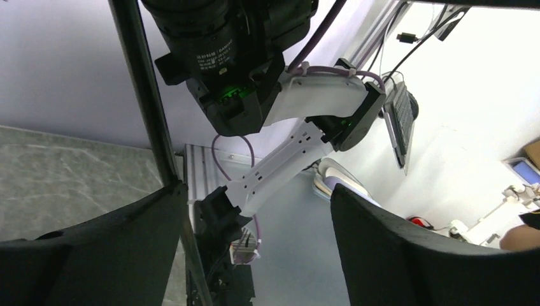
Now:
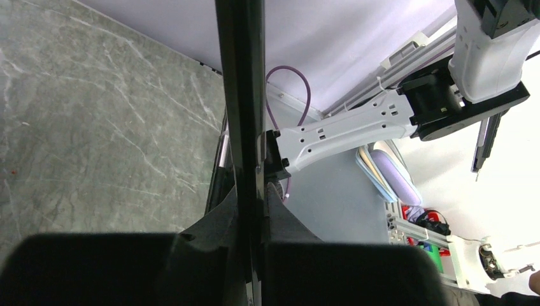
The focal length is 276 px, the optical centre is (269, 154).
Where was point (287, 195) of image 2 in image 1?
[259, 240]
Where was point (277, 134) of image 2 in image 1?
[225, 188]
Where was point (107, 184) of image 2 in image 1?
hidden
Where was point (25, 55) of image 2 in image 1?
out of view
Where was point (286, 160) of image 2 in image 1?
[237, 207]
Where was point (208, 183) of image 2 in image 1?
[183, 251]
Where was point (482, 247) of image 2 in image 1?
[450, 231]
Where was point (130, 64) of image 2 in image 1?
[88, 169]
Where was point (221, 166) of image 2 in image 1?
[194, 232]
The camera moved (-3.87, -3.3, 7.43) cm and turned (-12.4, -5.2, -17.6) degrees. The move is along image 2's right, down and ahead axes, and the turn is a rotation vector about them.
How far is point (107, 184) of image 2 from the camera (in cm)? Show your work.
Same point in image 1: hidden, so can't triangulate
Depth ≈ 40.6 cm
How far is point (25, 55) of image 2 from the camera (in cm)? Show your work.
Same point in image 1: out of view, so can't triangulate
Depth ≈ 41.3 cm
